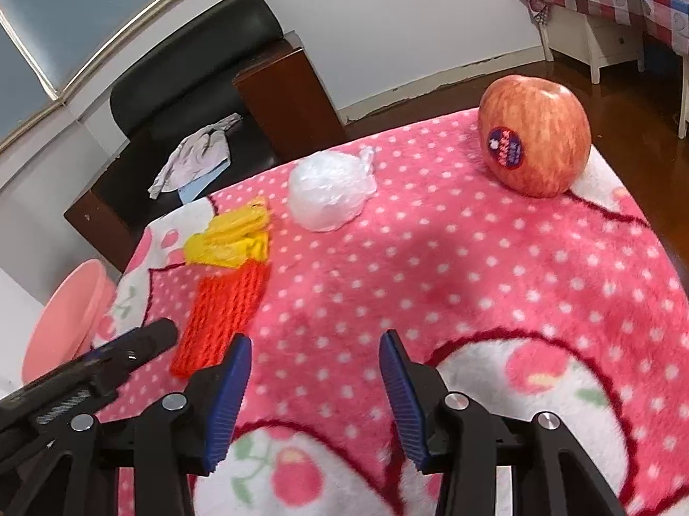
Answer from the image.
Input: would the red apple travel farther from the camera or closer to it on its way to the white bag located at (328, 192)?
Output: farther
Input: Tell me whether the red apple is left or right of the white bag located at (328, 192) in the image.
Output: right
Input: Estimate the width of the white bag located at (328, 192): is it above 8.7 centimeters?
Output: no
